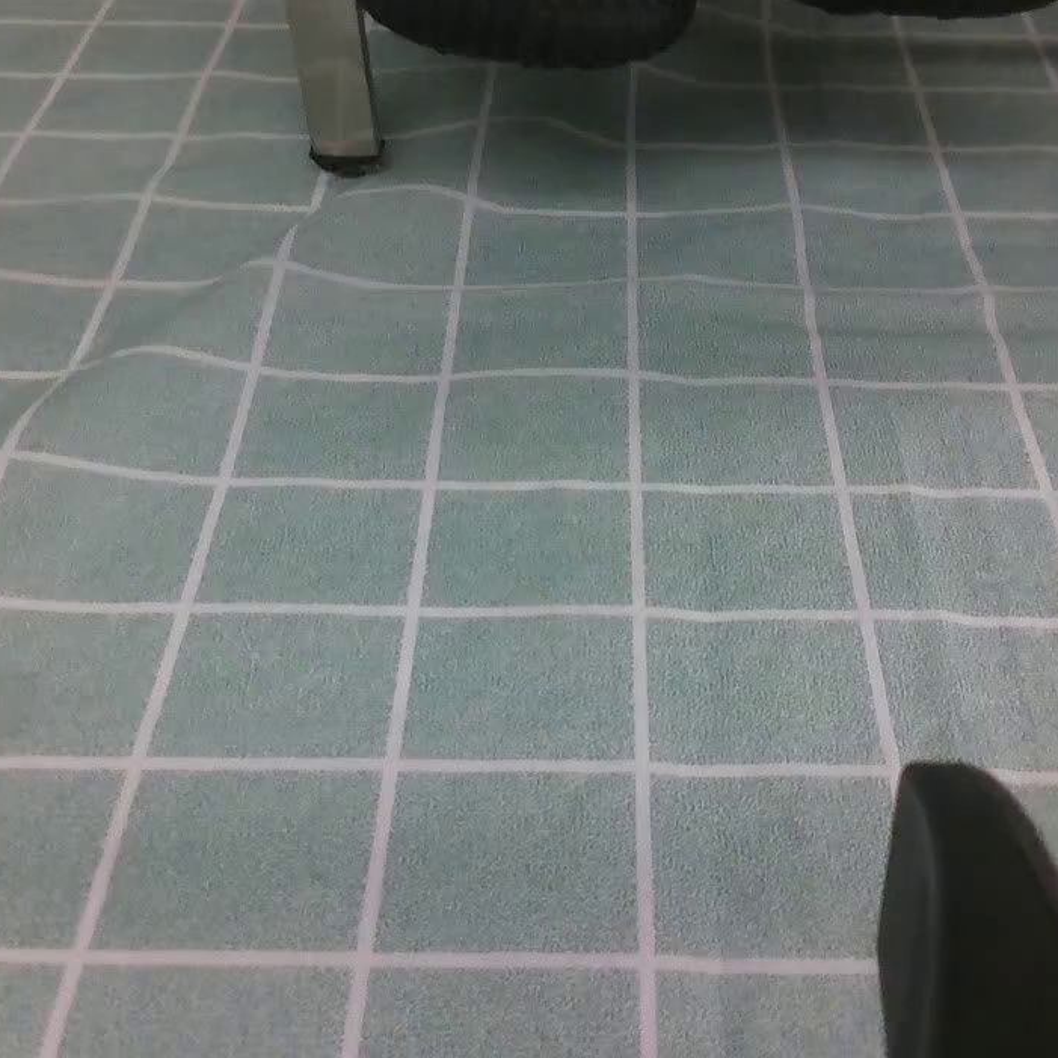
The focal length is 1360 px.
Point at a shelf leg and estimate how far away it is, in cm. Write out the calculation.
Location: (334, 68)
Opposite edges: (297, 76), (369, 64)
Size in the image = √((369 - 297)² + (76 - 64)²) = 73 px
Physical size ≈ 2.1 cm
Depth = focal length · physical size / size in the image = 1360 · 2.1 / 73 = 39.1 cm
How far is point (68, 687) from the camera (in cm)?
27.2
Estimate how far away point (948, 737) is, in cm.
26.3
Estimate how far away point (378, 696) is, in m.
0.270
